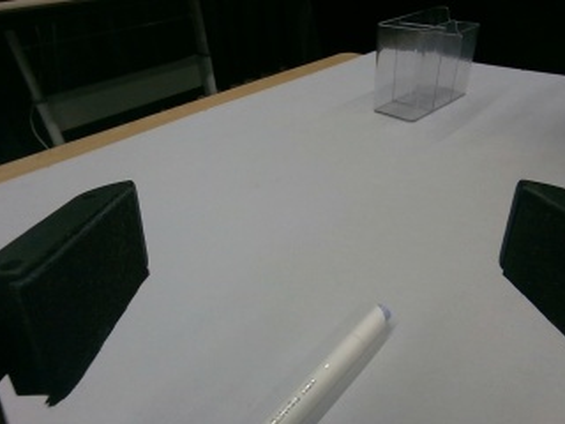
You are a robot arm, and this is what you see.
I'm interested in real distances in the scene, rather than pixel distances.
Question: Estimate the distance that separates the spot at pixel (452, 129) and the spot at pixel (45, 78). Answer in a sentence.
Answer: The actual distance between the spot at pixel (452, 129) and the spot at pixel (45, 78) is close to 185 cm.

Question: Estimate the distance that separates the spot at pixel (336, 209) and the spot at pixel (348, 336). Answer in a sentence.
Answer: The actual distance between the spot at pixel (336, 209) and the spot at pixel (348, 336) is close to 13 cm.

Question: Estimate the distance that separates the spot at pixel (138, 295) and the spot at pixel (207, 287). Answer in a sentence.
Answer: The actual distance between the spot at pixel (138, 295) and the spot at pixel (207, 287) is close to 5 cm.

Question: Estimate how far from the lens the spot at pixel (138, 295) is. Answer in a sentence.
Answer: Seen from the camera, the spot at pixel (138, 295) lies at a depth of 26 cm.

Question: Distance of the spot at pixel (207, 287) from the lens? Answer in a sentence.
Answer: In this image, the depth of the spot at pixel (207, 287) is roughly 26 cm.

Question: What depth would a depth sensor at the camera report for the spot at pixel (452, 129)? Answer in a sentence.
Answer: Relative to the camera, the spot at pixel (452, 129) sits at a depth of 43 cm.

